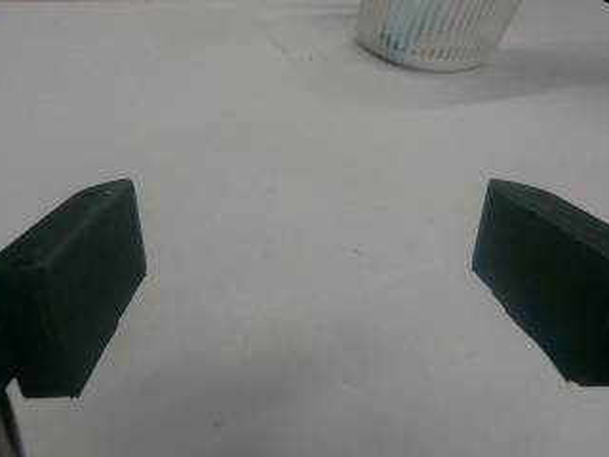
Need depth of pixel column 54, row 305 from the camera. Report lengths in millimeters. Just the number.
64
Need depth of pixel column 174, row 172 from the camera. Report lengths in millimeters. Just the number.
212
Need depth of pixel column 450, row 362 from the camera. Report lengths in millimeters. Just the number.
161
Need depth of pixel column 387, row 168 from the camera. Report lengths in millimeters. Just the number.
242
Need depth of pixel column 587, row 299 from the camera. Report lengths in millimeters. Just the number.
74
